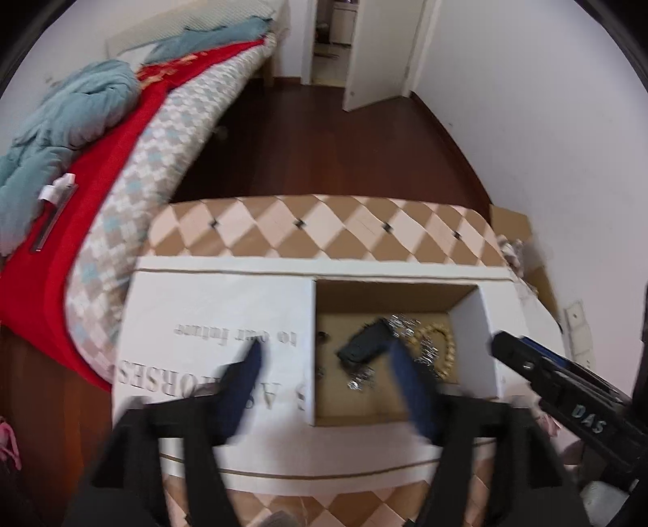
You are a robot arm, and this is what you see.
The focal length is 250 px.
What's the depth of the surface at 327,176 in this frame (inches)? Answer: 41.5 inches
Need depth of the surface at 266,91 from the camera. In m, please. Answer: 1.544 meters
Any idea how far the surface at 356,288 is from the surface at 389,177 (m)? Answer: 1.035 meters
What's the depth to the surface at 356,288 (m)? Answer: 0.229 meters
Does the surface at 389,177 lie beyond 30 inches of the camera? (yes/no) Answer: Yes
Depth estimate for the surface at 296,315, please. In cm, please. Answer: 27.3 centimeters
